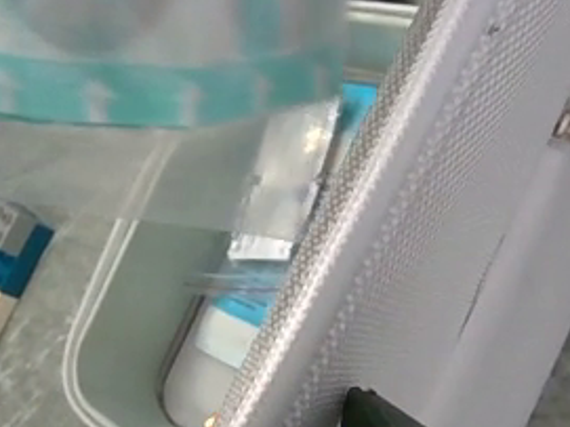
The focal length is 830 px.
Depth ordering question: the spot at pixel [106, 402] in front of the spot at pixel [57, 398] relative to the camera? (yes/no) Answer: yes
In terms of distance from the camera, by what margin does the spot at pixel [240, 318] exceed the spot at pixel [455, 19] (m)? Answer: Around 0.360 metres, I think.
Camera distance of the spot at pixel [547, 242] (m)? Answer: 0.341 metres from the camera.
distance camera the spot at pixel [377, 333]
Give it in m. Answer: Estimated at 0.130 metres.
